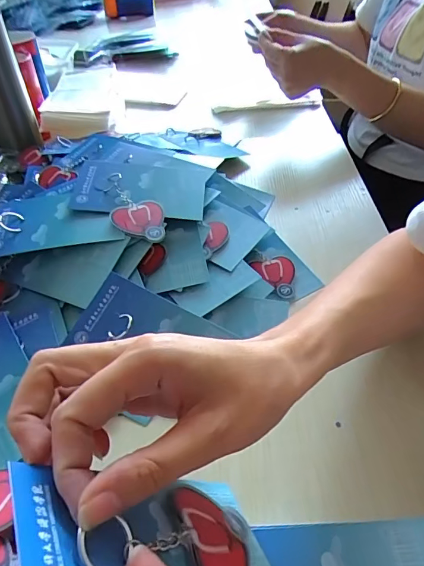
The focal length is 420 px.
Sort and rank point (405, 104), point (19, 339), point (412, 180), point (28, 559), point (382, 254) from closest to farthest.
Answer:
1. point (28, 559)
2. point (382, 254)
3. point (19, 339)
4. point (405, 104)
5. point (412, 180)

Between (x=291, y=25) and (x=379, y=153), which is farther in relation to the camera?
(x=291, y=25)

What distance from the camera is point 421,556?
246mm

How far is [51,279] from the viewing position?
0.399 meters

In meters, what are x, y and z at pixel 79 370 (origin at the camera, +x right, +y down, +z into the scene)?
(-0.060, 0.040, 0.194)

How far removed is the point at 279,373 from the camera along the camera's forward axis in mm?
203

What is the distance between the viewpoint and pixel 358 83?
719 millimetres

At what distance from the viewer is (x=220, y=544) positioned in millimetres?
199

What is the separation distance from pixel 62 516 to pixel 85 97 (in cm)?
80.6

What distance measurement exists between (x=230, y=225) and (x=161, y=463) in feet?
1.058

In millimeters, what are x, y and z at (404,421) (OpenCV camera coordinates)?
(159, 114, 350)

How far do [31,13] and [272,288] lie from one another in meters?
1.982

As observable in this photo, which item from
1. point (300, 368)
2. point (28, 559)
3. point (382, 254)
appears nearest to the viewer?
point (28, 559)

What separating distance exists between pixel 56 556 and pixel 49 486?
0.028 meters

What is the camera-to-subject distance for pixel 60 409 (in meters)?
0.175

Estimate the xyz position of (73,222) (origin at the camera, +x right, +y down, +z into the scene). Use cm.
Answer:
(-13.8, -6.0, 42.4)

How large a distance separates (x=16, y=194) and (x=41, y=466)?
1.335ft

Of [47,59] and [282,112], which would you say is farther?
[47,59]

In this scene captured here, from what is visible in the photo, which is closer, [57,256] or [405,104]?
[57,256]

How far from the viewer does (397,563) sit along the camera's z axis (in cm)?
24.5

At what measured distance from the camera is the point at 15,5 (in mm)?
1795

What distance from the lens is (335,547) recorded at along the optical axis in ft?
0.823

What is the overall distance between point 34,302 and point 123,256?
9.2cm
